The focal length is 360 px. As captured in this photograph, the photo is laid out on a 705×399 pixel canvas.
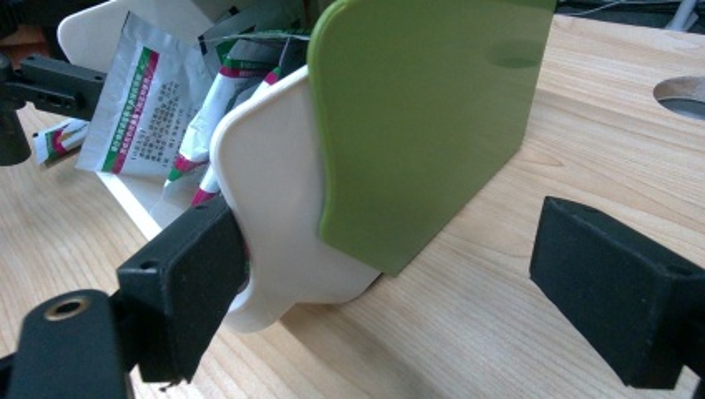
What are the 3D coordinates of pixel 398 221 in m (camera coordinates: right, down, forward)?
(0.019, 0.009, 0.150)

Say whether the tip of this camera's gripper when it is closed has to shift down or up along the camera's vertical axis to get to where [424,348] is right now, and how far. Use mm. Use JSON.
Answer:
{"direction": "down", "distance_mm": 56}

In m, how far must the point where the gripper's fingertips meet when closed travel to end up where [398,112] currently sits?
0.035

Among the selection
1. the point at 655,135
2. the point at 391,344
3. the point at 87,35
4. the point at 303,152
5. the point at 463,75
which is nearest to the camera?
the point at 303,152

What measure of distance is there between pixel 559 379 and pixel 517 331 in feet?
0.071

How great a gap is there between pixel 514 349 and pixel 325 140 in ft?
0.389

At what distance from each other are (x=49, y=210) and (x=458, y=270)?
282 mm

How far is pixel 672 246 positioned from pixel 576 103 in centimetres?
11.4

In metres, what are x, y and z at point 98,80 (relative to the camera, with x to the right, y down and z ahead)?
(-0.110, -0.052, 0.156)

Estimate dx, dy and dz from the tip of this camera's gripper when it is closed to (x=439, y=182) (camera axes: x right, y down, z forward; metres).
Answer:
(0.030, -0.014, 0.048)

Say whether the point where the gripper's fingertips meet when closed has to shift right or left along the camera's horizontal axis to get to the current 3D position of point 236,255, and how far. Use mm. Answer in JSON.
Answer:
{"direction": "left", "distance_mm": 36}

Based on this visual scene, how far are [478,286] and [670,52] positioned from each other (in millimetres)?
244

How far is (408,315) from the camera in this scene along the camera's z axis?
16.3 cm

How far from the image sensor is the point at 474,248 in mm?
179

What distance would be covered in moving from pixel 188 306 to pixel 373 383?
0.104 m

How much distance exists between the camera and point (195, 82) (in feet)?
0.589

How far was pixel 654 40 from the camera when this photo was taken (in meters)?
0.272

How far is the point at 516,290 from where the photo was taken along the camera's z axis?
16.2 centimetres

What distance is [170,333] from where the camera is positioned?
0.062 metres

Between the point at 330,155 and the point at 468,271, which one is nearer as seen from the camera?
the point at 330,155

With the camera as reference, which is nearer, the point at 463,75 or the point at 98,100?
the point at 463,75

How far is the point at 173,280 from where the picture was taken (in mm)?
61

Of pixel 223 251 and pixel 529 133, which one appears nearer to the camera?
pixel 223 251

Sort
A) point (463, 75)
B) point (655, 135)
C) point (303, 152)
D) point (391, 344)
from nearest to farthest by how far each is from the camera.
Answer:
point (303, 152) → point (463, 75) → point (391, 344) → point (655, 135)

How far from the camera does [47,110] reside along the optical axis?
16.4 centimetres

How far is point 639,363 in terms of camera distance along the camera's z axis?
0.209 ft

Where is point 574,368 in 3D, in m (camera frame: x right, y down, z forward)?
(0.085, 0.065, 0.138)
